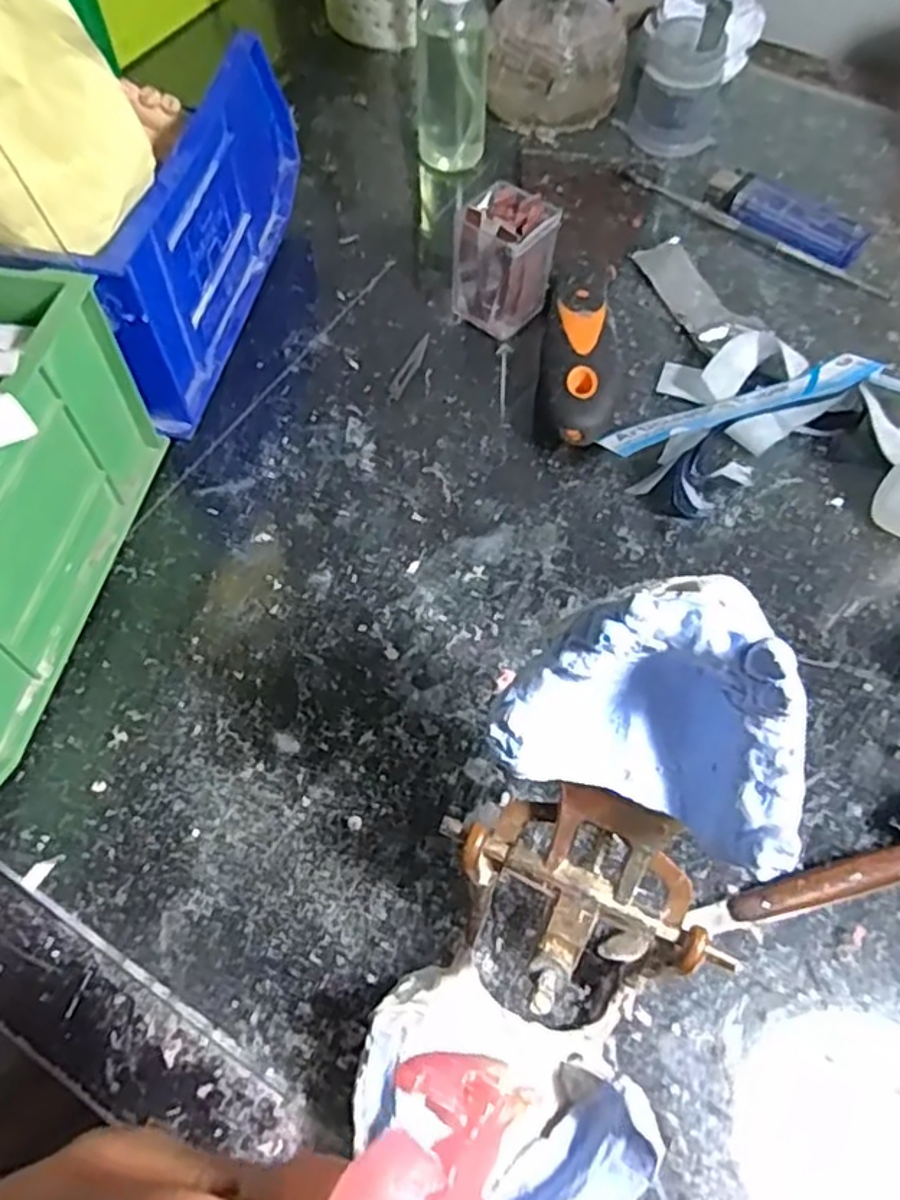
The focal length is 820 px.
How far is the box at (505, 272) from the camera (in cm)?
36.1
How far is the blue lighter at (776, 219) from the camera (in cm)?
41.0
